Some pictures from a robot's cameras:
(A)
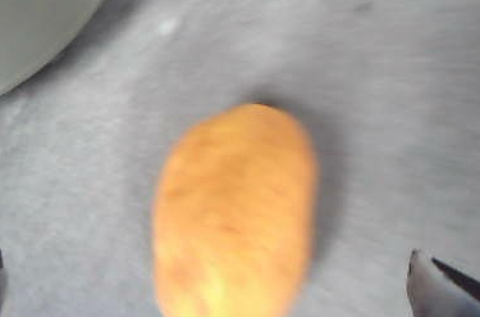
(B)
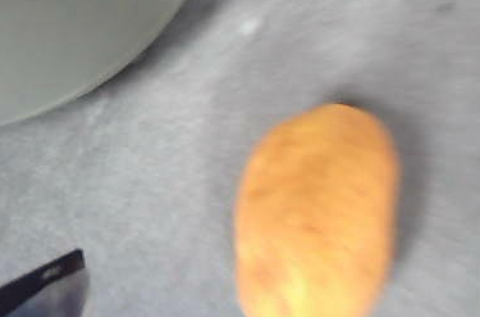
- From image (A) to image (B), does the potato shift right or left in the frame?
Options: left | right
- right
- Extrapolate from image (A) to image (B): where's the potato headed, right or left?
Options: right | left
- right
